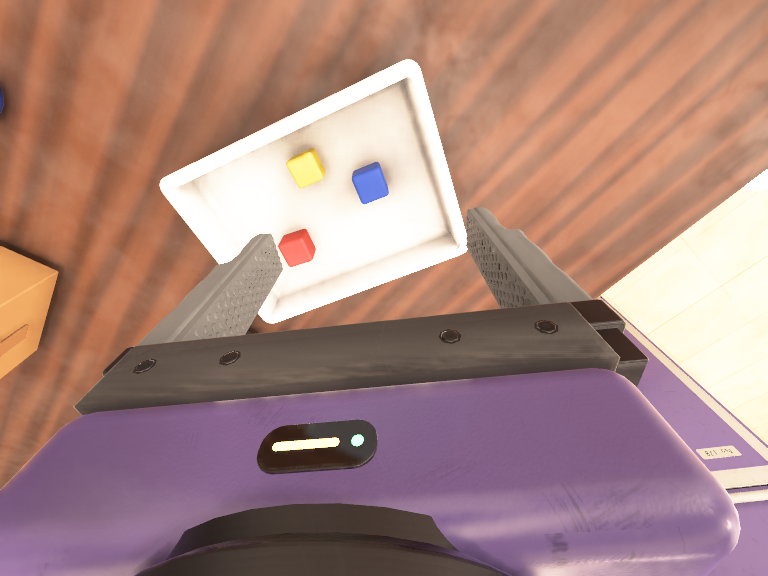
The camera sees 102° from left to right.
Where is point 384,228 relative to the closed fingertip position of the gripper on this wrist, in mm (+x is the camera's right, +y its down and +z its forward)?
(8, -32, 132)

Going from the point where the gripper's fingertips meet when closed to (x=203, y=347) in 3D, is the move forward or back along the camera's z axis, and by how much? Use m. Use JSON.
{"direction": "back", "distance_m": 0.106}

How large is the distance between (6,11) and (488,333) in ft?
1.333

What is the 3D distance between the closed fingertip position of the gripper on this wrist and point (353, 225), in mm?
135

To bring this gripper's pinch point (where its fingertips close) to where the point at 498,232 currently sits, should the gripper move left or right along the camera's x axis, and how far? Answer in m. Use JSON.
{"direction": "right", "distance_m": 0.058}

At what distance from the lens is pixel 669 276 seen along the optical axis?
1.488 meters

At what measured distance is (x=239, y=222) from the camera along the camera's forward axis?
0.305 meters

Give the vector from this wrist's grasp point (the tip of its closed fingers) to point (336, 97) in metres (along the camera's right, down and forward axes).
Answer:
(-0.026, -0.106, 0.038)

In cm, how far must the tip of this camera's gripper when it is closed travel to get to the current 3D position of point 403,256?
13.5

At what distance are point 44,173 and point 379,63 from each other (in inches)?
12.80

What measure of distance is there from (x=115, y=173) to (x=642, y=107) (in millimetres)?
493

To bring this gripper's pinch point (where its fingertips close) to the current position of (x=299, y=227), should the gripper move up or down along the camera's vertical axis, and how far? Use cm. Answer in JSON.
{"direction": "up", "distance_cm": 3.2}

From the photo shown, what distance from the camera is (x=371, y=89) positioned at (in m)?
0.220

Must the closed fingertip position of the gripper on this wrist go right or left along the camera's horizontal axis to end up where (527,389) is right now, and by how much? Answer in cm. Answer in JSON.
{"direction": "right", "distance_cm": 3.3}

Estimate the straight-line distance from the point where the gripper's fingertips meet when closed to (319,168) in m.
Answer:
0.116

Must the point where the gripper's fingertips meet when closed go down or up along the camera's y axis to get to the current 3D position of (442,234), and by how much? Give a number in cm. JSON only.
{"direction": "up", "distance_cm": 2.7}

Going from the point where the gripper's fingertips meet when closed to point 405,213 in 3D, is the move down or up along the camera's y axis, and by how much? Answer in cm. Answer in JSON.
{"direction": "up", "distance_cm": 4.5}

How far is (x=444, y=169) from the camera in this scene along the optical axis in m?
0.251

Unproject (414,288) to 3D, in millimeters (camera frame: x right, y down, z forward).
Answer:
(37, 1, 382)

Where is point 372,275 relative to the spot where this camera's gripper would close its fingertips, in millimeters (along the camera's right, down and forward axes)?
(-3, 15, 126)
